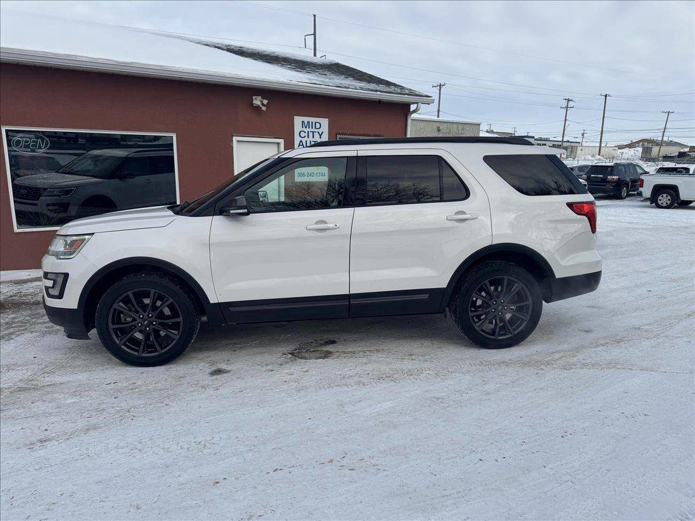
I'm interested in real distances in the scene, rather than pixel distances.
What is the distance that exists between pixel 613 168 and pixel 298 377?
22.1 meters

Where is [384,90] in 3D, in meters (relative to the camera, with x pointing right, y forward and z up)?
(0.90, 12.10, 4.14)

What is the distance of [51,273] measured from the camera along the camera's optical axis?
4.30 meters

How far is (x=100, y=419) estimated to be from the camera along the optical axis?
11.7 ft

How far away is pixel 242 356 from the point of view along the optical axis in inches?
182

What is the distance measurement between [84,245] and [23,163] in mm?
5249

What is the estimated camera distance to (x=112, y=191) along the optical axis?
8977 millimetres

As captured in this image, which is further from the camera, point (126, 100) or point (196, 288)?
point (126, 100)

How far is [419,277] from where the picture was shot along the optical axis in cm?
445

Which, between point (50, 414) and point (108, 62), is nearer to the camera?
point (50, 414)

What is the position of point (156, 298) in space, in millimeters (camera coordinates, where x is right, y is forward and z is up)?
(-1640, 4277, -329)

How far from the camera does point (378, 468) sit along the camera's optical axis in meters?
2.91

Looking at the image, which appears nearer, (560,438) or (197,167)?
(560,438)

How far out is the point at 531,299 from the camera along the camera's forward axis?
4.58 m

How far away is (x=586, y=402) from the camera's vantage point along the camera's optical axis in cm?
362

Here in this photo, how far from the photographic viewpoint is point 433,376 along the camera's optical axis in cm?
410

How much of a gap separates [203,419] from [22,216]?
6.83m

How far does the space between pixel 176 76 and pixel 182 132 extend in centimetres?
103

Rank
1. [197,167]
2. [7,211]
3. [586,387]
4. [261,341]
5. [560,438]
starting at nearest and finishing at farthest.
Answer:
[560,438] → [586,387] → [261,341] → [7,211] → [197,167]

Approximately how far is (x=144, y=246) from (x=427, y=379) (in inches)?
103

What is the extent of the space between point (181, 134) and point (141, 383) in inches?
261

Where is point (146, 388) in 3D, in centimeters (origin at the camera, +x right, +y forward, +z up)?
(-162, 401, -104)

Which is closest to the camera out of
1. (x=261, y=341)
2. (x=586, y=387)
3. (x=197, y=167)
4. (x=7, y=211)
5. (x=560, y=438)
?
(x=560, y=438)
